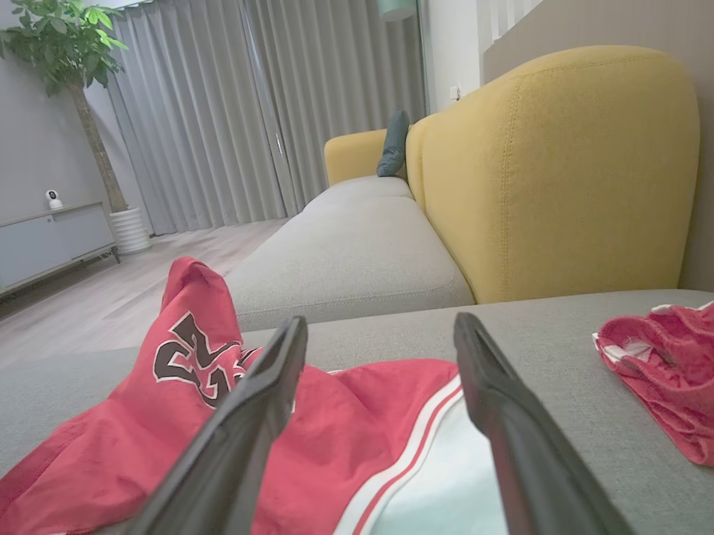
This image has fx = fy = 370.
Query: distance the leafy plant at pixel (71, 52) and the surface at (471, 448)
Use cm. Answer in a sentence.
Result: Measured in 3D, the distance from the leafy plant at pixel (71, 52) to the surface at (471, 448) is 381.7 centimetres.
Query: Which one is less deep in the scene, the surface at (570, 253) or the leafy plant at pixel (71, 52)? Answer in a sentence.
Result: Of the leafy plant at pixel (71, 52) and the surface at (570, 253), the one nearer the lens is the surface at (570, 253).
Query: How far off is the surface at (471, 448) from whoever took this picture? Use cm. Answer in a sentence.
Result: From the viewpoint of this photo, the surface at (471, 448) is 21.9 centimetres away.
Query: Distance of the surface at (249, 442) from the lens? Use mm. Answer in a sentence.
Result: The camera is separated from the surface at (249, 442) by 70 millimetres.
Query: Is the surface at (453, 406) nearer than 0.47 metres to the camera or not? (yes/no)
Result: yes
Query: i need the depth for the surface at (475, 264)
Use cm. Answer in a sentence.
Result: Looking through the camera, the surface at (475, 264) is about 67.0 centimetres away.
